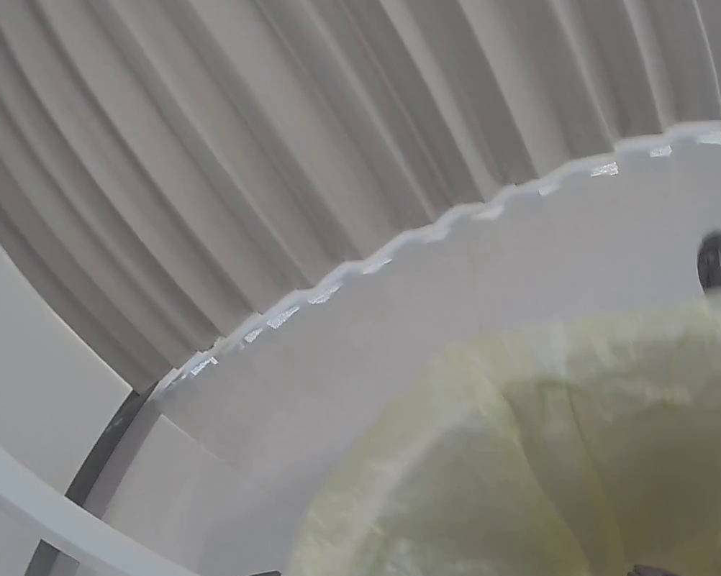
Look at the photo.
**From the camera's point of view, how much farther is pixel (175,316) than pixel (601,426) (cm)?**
139.8 centimeters.

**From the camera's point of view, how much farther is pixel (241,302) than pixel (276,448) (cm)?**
82.3 centimeters.

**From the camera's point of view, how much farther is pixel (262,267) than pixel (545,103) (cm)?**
43.4 centimeters.

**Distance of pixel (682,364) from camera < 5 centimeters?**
No.

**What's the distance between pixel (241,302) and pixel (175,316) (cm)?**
30.1 centimeters.

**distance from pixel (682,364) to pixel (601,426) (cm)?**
4.4 centimeters.

